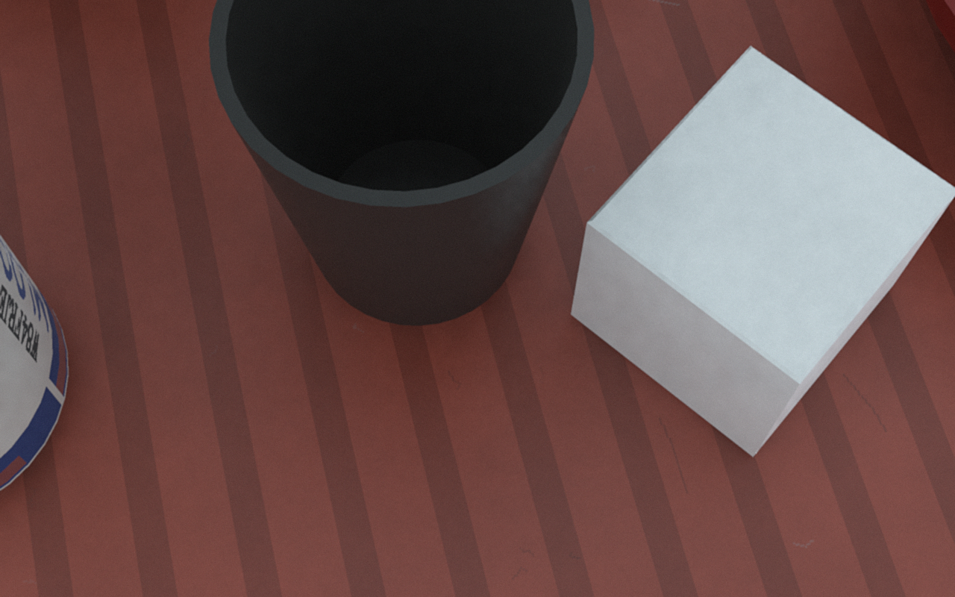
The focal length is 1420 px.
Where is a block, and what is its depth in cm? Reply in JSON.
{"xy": [753, 247], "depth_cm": 27.5}
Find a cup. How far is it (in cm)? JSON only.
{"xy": [405, 133], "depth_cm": 33.1}
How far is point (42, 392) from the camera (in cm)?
29.3
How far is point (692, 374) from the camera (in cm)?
29.7
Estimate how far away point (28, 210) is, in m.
0.331
